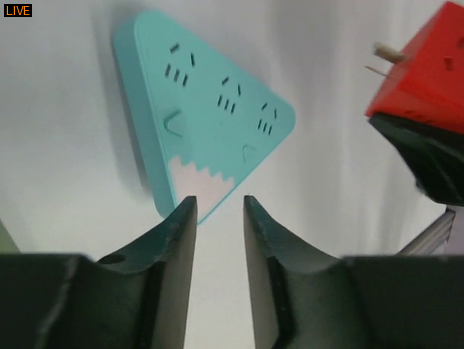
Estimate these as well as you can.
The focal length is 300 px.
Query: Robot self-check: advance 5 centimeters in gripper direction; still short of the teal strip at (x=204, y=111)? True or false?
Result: True
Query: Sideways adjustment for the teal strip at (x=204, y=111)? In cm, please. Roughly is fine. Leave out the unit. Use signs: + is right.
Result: -1
